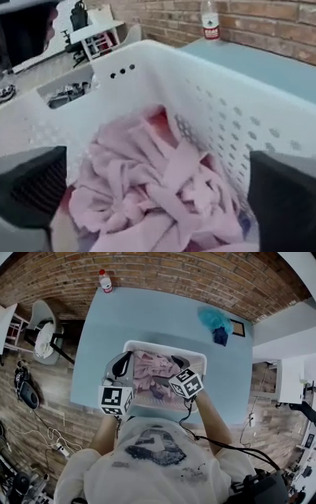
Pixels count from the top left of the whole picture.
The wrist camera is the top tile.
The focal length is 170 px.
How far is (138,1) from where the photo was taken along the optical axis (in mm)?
989

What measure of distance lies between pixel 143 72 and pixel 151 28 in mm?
1072

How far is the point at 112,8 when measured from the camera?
1.554 m

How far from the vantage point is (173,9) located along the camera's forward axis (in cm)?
73.6

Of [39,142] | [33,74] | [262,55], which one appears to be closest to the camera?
[39,142]

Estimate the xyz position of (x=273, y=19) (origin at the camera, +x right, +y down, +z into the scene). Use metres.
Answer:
(0.368, -0.299, 0.380)

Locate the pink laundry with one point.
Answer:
(159, 223)

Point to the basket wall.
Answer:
(236, 113)

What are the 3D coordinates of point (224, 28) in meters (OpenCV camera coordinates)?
(0.278, -0.374, 0.565)

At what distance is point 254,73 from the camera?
429 millimetres

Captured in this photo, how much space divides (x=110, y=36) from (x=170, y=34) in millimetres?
1140

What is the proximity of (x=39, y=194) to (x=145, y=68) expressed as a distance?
19.1 centimetres

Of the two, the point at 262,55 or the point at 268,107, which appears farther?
the point at 262,55

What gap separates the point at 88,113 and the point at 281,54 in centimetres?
58.3

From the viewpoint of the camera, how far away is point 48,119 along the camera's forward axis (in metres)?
0.209

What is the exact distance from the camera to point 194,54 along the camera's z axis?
0.597 m

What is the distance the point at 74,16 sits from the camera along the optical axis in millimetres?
2660

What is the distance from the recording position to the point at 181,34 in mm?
828

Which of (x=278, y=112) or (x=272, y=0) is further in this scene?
(x=272, y=0)
